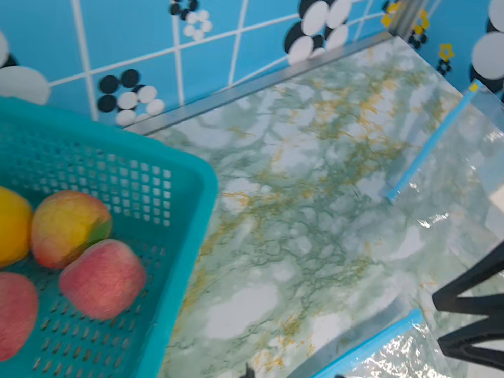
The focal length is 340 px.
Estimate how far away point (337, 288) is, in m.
0.402
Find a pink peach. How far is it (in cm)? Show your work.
Pixel: (103, 281)
Edge pixels: (81, 255), (128, 306)
Apparent size = √((128 - 81)² + (306 - 255)²) = 69 px
True size ≈ 5.8 cm
Depth = focal length × true size / apparent size = 340 × 5.8 / 69 = 28.6 cm
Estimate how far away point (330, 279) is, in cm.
40.6
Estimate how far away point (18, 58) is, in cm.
33.2
